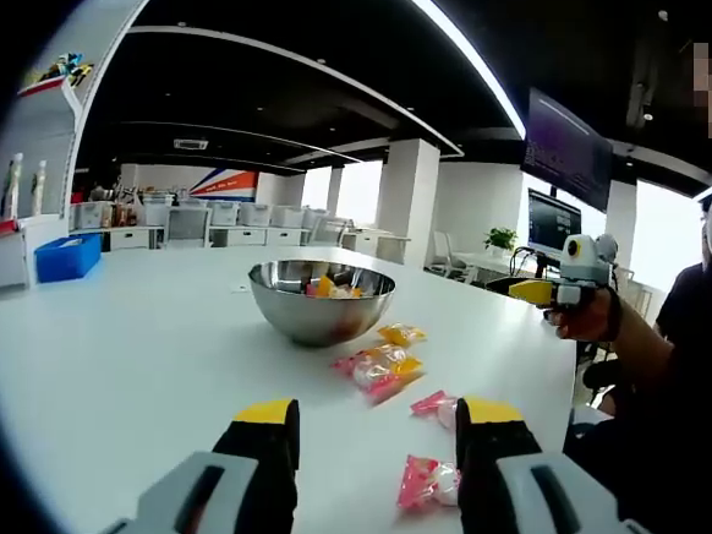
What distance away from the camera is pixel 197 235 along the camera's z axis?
6.537ft

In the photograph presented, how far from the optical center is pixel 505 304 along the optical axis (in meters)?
0.651

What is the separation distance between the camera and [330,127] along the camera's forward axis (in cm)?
445.2

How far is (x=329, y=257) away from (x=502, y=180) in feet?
14.715

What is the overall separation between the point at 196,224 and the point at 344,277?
83.48 inches

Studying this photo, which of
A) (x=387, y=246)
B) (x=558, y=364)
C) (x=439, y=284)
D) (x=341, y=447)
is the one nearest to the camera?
(x=341, y=447)

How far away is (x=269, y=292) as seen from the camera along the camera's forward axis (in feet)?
0.862

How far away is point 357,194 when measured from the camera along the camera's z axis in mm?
5570

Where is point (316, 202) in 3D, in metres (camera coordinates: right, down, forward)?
(-0.983, -1.566, 6.136)

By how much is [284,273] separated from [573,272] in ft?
1.408

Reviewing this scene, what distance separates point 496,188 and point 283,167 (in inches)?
202.09

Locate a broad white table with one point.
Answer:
[126, 359]

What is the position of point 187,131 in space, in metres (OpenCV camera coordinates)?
(-3.843, -3.045, 4.301)

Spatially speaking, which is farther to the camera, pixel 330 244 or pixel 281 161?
pixel 281 161

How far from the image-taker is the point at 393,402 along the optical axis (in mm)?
232

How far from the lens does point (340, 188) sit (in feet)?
19.224

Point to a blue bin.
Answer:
[67, 257]

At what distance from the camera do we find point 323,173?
6.025 meters

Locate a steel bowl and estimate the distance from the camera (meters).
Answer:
(319, 300), 0.255 meters
